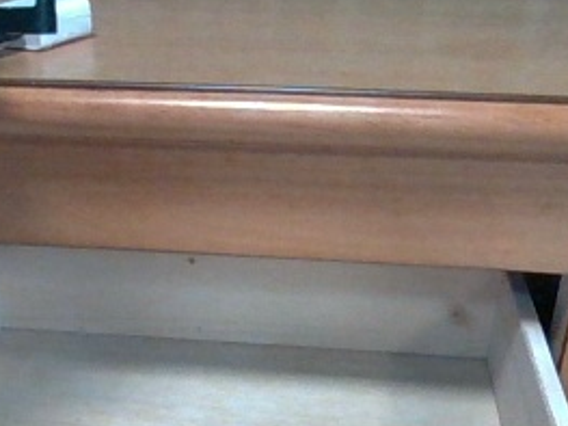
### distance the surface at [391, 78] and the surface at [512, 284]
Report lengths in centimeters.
~15.6 centimeters

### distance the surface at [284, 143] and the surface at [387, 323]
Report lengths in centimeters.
~18.0 centimeters

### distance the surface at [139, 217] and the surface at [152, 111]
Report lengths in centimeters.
~6.2 centimeters

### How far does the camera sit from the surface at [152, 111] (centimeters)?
~42.2 centimeters

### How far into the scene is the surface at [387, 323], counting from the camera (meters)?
~0.556 meters

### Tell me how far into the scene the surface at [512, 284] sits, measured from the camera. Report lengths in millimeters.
~521 millimeters

